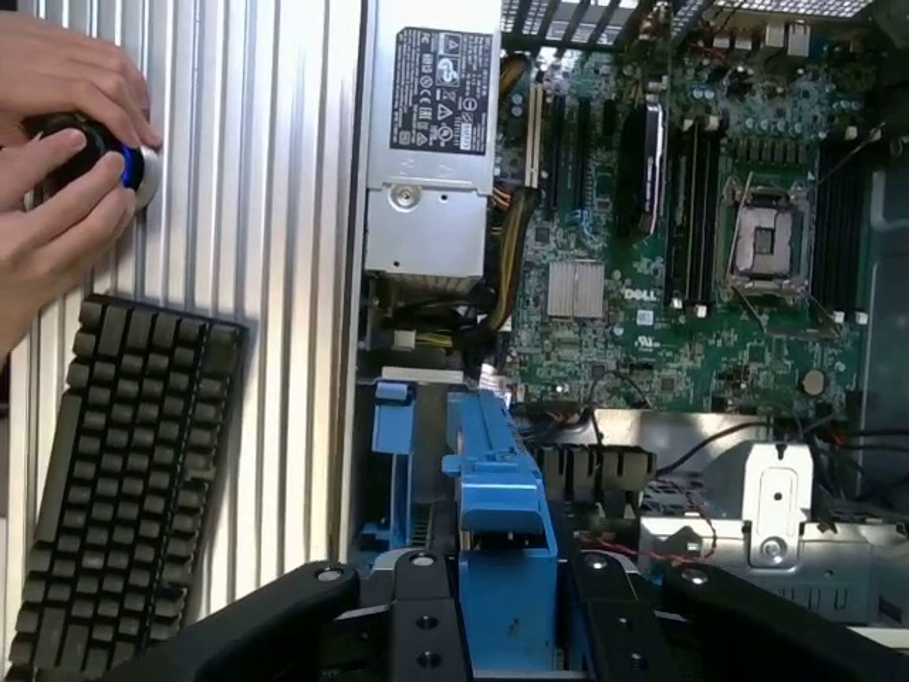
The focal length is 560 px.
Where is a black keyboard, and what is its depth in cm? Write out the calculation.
Position in the image: (152, 380)
Edge pixels: (46, 485), (204, 519)
Span in pixels = √((204 - 46)² + (519 - 485)²) = 162 px
Real span ≈ 12.0 cm
Distance from the camera = focal length · real span / span in pixels = 560 · 12.0 / 162 = 41.5 cm
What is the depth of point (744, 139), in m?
0.452
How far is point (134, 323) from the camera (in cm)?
42.1
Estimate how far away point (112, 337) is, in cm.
42.1
